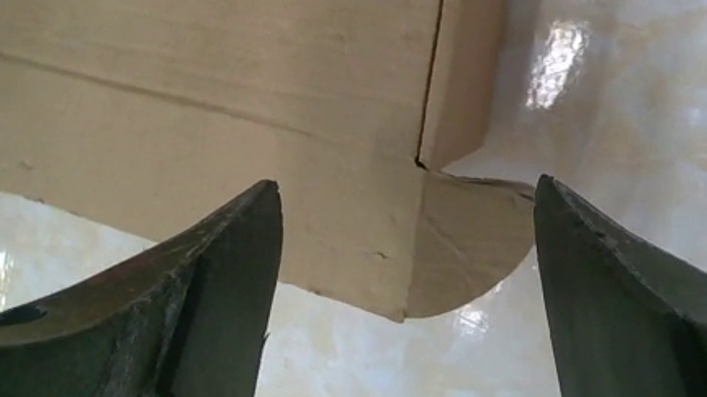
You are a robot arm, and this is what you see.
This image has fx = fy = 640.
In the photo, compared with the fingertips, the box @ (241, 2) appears higher.
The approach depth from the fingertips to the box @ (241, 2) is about 0.071 m.
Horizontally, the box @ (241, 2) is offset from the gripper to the left.
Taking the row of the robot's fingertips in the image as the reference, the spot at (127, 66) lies above it.
